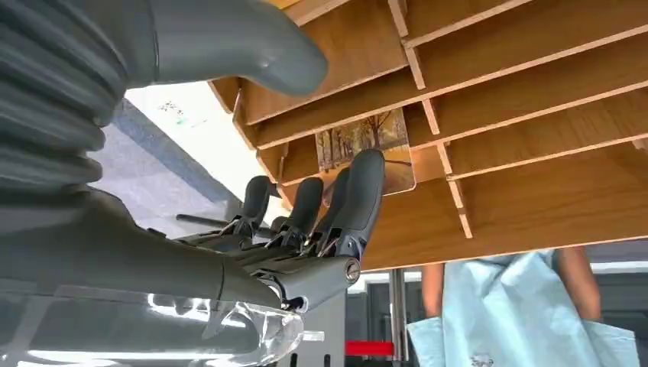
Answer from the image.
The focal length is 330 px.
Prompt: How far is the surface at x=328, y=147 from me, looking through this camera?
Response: The surface at x=328, y=147 sits about 19.8cm away.

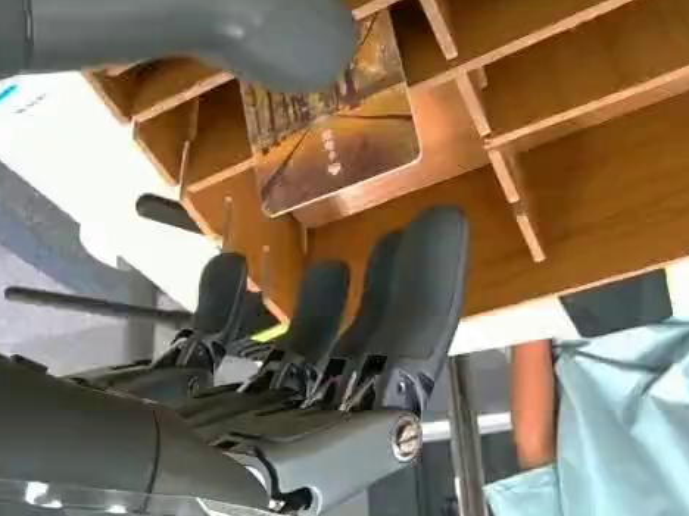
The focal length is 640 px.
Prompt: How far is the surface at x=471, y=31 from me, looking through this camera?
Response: The surface at x=471, y=31 sits about 18.3cm away.

